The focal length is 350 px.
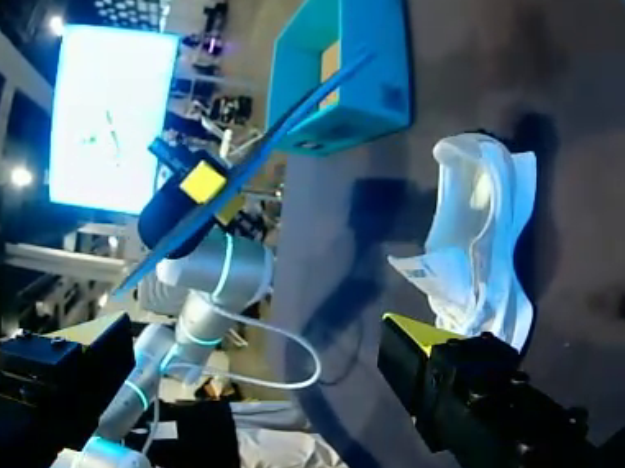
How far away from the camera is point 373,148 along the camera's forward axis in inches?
25.08

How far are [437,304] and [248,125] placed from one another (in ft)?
14.972

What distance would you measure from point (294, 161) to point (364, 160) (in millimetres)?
380

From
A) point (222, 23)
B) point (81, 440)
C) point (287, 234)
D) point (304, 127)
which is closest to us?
point (81, 440)

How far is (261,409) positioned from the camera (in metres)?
1.362

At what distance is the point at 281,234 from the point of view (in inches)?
41.62

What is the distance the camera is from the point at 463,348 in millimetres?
85

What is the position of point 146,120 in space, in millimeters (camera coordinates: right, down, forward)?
(-856, -584, 1581)

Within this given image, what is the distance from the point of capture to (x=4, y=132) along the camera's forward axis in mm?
3799

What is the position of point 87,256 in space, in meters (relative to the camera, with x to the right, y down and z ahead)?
(-3.861, 0.503, 5.099)

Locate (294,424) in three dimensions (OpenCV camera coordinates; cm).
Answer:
(-4.7, 81.6, 132.0)

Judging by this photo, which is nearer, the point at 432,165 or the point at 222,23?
the point at 432,165

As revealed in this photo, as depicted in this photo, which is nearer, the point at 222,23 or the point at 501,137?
the point at 501,137

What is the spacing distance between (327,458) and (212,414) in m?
0.491

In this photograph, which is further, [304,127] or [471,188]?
[304,127]

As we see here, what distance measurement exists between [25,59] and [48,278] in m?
4.046

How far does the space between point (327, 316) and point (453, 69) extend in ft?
1.791

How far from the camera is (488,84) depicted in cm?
38.7

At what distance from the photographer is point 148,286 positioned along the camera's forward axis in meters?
3.038

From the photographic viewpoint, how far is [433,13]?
46.5 cm

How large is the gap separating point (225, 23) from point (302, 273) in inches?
246.44

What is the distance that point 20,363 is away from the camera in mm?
55

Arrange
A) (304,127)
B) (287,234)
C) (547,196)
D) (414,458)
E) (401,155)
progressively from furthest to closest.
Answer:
1. (287,234)
2. (304,127)
3. (401,155)
4. (414,458)
5. (547,196)
